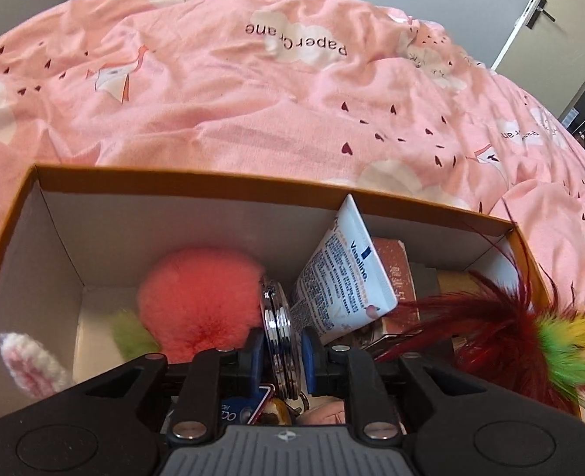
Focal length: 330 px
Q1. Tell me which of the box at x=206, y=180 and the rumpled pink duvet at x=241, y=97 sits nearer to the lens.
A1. The box

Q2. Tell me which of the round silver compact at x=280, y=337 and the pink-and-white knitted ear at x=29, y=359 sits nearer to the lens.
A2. The pink-and-white knitted ear

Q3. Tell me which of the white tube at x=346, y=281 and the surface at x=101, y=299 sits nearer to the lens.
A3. The white tube at x=346, y=281

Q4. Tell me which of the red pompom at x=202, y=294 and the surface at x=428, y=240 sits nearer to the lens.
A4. The red pompom at x=202, y=294

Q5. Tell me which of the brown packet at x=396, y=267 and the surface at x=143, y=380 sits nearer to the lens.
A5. The surface at x=143, y=380

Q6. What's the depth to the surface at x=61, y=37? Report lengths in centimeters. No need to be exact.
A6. About 33 cm

